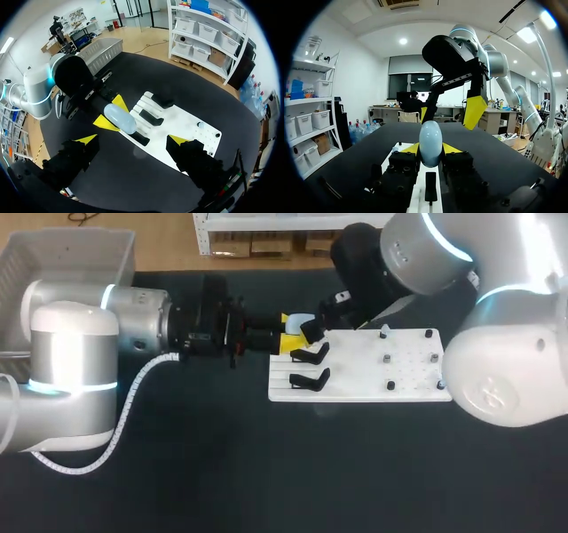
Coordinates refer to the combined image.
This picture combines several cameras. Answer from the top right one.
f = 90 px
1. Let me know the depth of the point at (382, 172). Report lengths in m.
0.17
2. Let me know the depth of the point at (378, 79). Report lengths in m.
2.66
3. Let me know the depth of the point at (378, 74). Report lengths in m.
2.61
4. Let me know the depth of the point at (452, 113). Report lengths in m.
2.59
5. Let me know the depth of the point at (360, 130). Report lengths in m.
1.31
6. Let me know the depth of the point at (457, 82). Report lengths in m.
0.18
